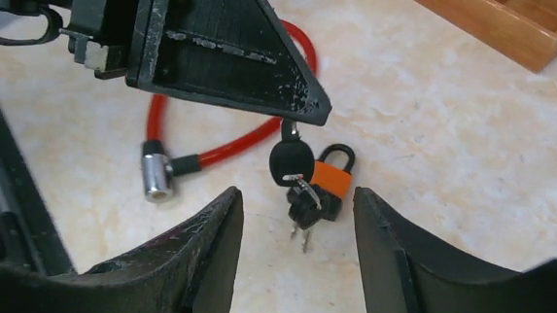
What is the forward (approach-axis) distance from the jaw tips to the key located at (293,161), in meters?
0.032 m
find the forward offset of the wooden tray located at (535,11) from the fingertips along the gripper's pointing direction
Give it in meters.
0.310 m
Tell me whether the wooden tray located at (535,11) sits left of the fingers.
no
